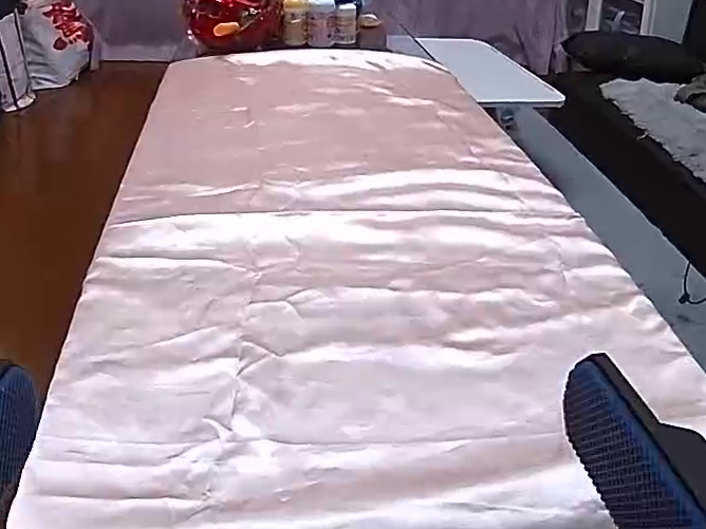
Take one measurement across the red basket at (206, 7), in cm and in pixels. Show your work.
True span: about 20.5 cm
Edges: (183, 14), (280, 7)
Span in the image = sqrt((280 - 183)^2 + (14 - 7)^2) = 97 px
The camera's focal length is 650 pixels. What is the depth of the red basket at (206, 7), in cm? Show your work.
Distance = focal length * true span / span in the image = 650 * 20.5 / 97 = 137.4 cm
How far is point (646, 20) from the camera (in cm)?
200.7
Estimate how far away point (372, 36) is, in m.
1.549
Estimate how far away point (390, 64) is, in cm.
121.9
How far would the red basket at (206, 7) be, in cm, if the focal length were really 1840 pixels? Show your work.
Distance = focal length * true span / span in the image = 1840 * 20.5 / 97 = 388.9 cm
